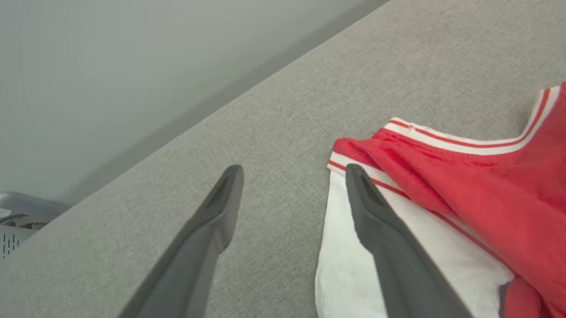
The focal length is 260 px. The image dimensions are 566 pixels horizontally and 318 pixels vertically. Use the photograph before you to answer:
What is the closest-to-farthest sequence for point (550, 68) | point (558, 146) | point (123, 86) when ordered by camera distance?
point (558, 146) < point (550, 68) < point (123, 86)

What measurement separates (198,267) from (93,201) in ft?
0.955

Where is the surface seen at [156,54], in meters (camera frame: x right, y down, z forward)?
(-0.198, -0.165, 0.396)

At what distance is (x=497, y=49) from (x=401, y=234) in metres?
0.305

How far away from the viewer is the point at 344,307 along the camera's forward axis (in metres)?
0.188

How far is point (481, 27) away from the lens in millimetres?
278

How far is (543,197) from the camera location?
17.0 centimetres

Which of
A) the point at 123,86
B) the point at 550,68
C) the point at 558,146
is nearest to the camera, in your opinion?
the point at 558,146

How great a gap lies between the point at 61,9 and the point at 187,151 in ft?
0.760

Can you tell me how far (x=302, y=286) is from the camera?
0.653ft

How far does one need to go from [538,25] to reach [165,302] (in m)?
0.417

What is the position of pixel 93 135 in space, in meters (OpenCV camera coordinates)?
(-0.342, -0.043, 0.452)

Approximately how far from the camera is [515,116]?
0.744 ft

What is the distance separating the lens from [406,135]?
224 millimetres

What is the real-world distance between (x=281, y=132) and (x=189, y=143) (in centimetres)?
10.6

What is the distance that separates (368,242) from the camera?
82 mm

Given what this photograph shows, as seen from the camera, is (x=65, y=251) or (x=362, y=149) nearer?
(x=362, y=149)

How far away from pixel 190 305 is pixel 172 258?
0.012 m

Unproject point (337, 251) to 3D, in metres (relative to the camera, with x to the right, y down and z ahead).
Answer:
(0.043, 0.073, 0.203)

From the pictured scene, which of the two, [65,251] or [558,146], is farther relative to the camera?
[65,251]

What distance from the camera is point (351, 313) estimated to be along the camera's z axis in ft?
0.612

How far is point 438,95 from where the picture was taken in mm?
248

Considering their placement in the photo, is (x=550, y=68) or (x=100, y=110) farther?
(x=100, y=110)
